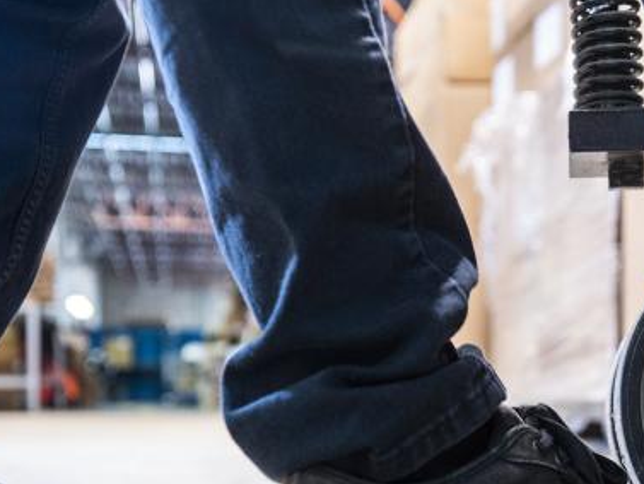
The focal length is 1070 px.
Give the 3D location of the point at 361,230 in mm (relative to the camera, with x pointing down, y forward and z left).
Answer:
(-9, 810, -30)

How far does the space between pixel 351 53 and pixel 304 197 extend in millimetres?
117

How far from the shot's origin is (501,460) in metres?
0.85

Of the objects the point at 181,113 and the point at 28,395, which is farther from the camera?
the point at 28,395

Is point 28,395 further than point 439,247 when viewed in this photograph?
Yes

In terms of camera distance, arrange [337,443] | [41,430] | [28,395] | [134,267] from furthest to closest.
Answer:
[134,267] > [28,395] > [41,430] > [337,443]

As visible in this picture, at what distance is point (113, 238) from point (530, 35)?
1987 centimetres

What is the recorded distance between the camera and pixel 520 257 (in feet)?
11.4

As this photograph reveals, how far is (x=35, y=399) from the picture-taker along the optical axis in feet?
28.8

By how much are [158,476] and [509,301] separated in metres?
1.53

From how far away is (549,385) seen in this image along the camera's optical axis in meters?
3.07

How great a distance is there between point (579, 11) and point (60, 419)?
642 centimetres

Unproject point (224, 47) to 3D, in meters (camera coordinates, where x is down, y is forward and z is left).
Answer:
(-0.14, 0.82, 0.07)

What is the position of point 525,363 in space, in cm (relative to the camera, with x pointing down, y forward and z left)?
(39, 340, -65)

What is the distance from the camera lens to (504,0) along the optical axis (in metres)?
3.74

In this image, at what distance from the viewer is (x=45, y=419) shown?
7000 mm

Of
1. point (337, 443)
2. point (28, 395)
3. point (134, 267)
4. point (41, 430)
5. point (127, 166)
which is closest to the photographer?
point (337, 443)

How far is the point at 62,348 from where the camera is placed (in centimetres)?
1194

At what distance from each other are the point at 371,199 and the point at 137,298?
88.0ft

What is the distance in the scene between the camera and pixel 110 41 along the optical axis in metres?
1.39

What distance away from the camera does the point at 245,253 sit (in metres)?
0.83

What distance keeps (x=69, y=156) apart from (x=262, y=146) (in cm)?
61
